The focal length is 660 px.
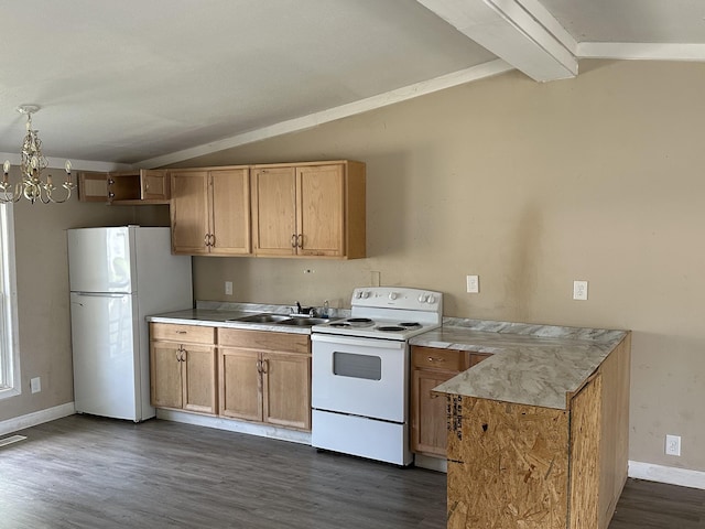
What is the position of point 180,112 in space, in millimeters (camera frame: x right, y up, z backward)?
(-1165, 1024, -4492)

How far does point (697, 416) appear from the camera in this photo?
386cm

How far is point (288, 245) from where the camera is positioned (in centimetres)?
493

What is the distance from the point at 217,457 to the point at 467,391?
95.4 inches

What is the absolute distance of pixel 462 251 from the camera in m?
4.56

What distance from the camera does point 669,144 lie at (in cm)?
385

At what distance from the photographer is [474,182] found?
4484 millimetres

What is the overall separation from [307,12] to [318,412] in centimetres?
261

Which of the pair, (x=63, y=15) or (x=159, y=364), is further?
(x=159, y=364)

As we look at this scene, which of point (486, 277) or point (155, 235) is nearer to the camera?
point (486, 277)

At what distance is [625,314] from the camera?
13.3 ft

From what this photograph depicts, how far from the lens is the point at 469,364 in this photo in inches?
158

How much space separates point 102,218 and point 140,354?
1.33 metres

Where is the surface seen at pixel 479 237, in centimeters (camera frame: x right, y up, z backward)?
(86, 18, -448)

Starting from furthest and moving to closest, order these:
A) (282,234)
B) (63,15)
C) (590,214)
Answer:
(282,234)
(590,214)
(63,15)

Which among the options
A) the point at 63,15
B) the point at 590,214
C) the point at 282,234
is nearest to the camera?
the point at 63,15

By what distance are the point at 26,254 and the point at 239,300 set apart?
5.52 feet

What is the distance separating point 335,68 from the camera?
3.98 m

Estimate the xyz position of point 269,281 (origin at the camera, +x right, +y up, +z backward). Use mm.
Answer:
(-679, -139, -5422)

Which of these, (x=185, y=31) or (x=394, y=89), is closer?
(x=185, y=31)

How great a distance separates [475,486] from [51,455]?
3.24 m

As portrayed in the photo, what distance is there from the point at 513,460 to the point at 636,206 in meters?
2.08

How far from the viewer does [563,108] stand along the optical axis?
4148 mm
